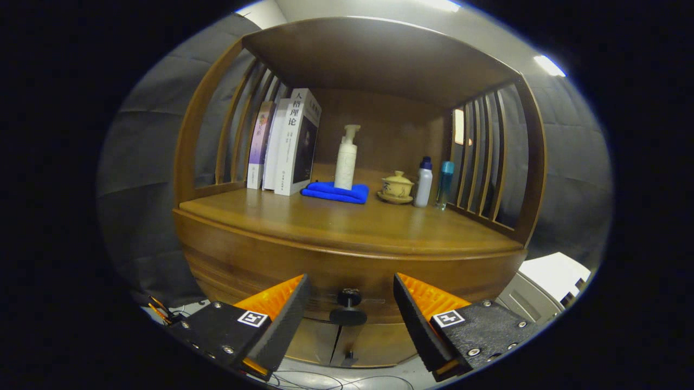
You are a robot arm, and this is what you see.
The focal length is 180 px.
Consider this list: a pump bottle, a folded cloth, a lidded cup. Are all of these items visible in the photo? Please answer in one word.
Yes
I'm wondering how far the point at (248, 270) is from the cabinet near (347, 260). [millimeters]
119
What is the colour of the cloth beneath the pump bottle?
The cloth is blue.
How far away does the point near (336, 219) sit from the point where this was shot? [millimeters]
244
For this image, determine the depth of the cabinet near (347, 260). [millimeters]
163
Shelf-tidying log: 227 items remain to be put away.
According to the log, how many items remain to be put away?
There are 227 items remaining to be put away.
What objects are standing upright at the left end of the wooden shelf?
A row of books
